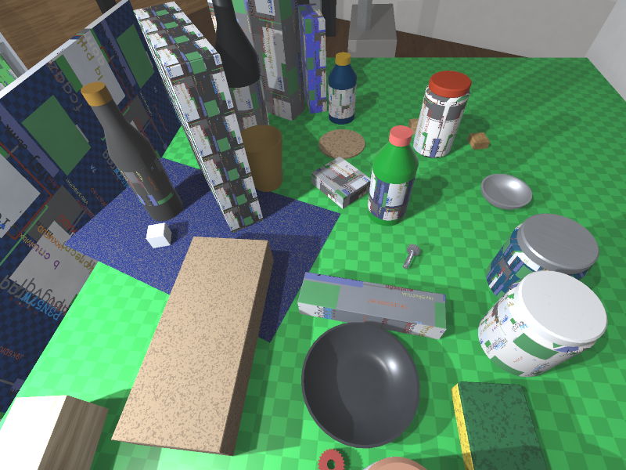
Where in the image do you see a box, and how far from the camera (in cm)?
(373,305), 41.9 cm

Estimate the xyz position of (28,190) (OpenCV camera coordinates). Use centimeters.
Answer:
(-56.7, -8.8, 64.1)

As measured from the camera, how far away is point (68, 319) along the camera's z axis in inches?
18.50

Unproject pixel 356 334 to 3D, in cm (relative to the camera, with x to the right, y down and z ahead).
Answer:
(5.6, 12.8, 41.6)

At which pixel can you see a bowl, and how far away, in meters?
(360, 385), 0.393 meters

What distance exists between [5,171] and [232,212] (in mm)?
454

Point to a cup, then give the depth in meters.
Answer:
(264, 160), 0.541 meters

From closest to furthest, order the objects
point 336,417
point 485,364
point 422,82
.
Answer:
point 336,417, point 485,364, point 422,82

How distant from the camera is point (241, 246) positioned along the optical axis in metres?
0.465

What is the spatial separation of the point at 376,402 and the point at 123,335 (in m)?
0.353

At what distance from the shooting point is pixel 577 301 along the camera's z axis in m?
0.326

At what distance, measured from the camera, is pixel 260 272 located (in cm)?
43.7

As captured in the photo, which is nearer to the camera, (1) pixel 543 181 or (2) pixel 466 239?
(2) pixel 466 239

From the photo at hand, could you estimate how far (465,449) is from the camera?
0.340 meters

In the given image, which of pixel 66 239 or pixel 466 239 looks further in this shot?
pixel 66 239

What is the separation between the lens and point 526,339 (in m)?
0.332

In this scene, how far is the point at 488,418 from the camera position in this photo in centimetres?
33.9

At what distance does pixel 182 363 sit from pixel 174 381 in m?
0.020

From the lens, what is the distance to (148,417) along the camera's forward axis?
0.335 metres

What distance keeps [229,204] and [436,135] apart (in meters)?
0.398
